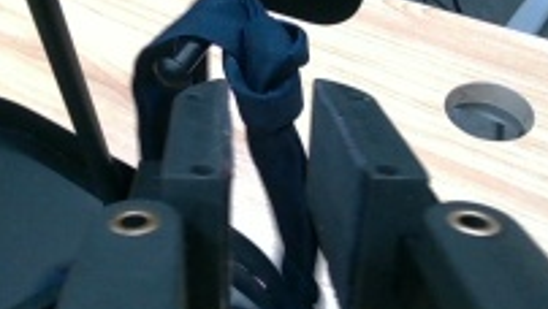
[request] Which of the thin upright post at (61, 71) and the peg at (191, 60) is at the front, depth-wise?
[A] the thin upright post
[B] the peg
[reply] [B]
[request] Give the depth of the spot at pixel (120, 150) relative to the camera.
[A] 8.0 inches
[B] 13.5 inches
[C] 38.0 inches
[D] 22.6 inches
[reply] [B]
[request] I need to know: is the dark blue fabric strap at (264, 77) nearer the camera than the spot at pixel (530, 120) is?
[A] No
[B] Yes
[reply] [B]
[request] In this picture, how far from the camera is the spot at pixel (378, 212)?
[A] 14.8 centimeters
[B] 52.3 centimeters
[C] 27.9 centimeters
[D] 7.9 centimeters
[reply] [D]
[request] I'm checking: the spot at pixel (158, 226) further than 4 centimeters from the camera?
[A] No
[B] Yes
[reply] [B]
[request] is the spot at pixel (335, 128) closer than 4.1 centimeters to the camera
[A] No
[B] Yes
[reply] [A]
